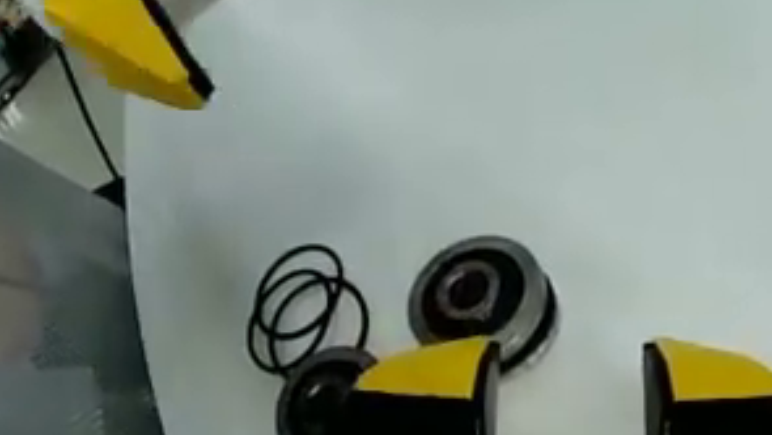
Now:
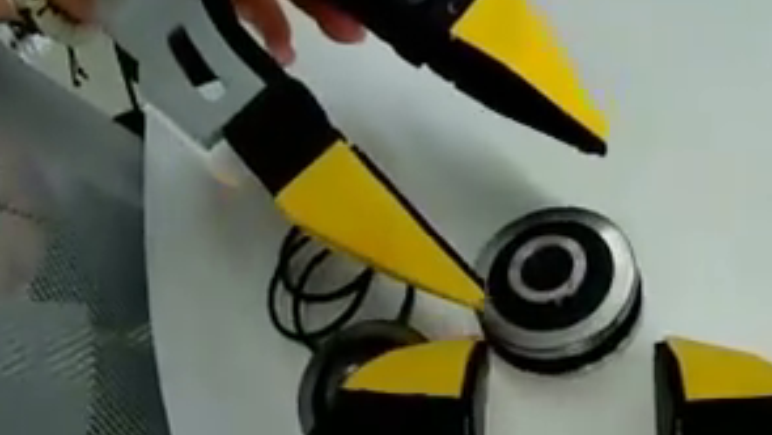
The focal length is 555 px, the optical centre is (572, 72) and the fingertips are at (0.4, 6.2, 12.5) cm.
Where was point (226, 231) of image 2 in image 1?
[206, 284]
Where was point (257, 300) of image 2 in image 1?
[237, 339]
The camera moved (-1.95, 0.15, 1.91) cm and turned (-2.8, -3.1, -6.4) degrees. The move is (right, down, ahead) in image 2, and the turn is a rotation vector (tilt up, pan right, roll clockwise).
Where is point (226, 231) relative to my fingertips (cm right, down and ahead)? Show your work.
Match in image 1: (206, 284)
Lens distortion: too large to triangulate
Depth: about 18.5 cm
Right of the camera: about -13.9 cm
Down from the camera: about 6.4 cm
From the fingertips = (right, down, depth) - fingertips = (-13.9, 6.4, 18.5) - (0.4, 6.2, 12.5) = (-14.3, 0.2, 6.0) cm
If I closed now, would that point be between the fingertips? no
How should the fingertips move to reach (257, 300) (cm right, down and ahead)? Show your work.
Match in image 1: (237, 339)
Lens distortion: too large to triangulate
Depth: about 15.7 cm
Right of the camera: about -10.8 cm
Down from the camera: about 7.8 cm
From the fingertips = (right, down, depth) - fingertips = (-10.8, 7.8, 15.7) - (0.4, 6.2, 12.5) = (-11.2, 1.6, 3.2) cm
If I closed now, would that point be between the fingertips? no
